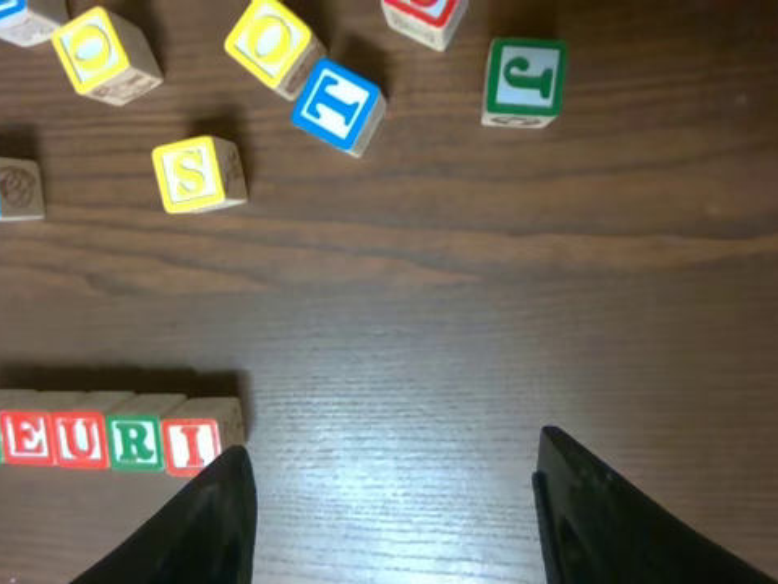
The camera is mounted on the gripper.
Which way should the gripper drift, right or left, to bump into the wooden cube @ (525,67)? Right
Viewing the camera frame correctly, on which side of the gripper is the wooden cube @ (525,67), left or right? Right
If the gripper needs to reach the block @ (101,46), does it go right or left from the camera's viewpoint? Left
